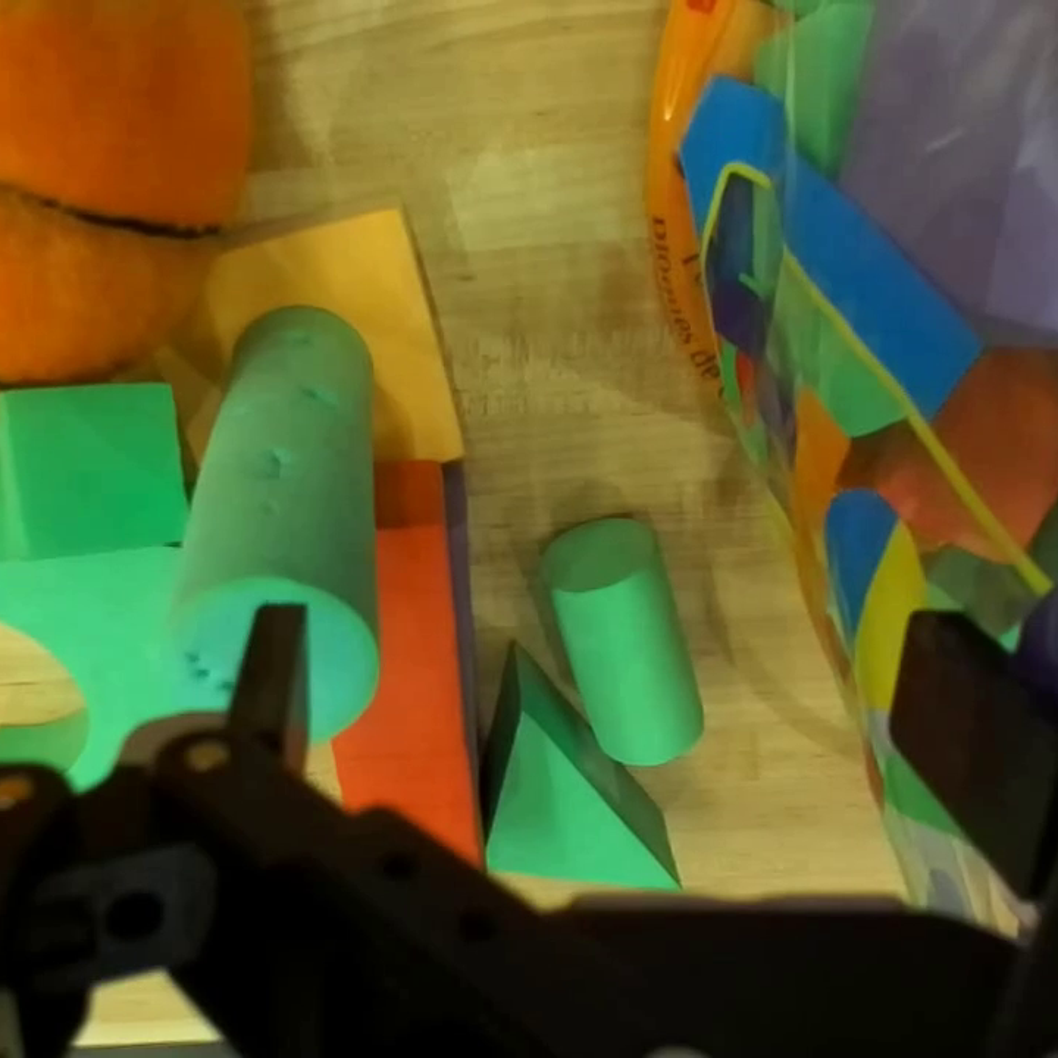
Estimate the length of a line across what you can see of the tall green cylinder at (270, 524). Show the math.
Physical size ≈ 3.5 cm
Edges: (189, 526), (374, 522)
Apparent size = √((374 - 189)² + (526 - 522)²) = 185 px
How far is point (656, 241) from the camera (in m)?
0.280
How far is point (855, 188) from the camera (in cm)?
17.9
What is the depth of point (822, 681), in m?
0.374
